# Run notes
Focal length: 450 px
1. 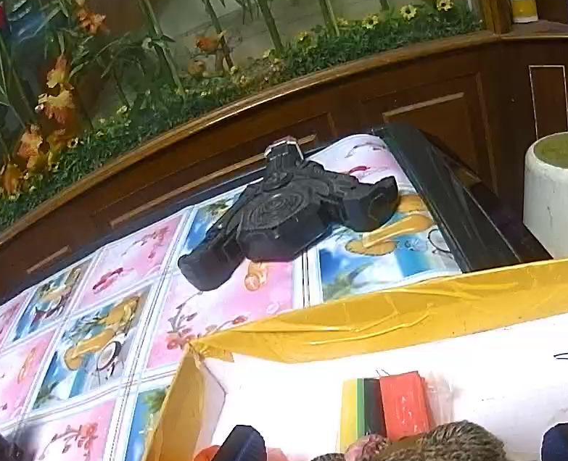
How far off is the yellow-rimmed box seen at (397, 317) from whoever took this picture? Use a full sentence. The camera depth at the yellow-rimmed box seen at (397, 317) is 210 millimeters.
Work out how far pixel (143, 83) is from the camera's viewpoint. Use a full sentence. The z-distance from the camera to pixel (143, 83) is 1223 millimeters.
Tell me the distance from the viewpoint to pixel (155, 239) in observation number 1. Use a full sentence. The z-distance from the camera to pixel (155, 239) in observation number 1 is 533 millimeters.
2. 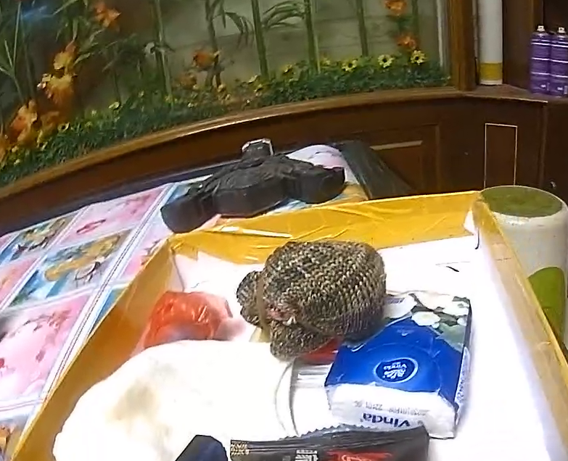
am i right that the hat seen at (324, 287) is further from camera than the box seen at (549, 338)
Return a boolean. True
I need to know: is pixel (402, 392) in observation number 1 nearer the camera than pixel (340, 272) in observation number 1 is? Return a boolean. True
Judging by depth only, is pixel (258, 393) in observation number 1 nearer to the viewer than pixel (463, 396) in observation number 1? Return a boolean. False
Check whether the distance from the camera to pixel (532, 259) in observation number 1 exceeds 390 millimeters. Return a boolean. False
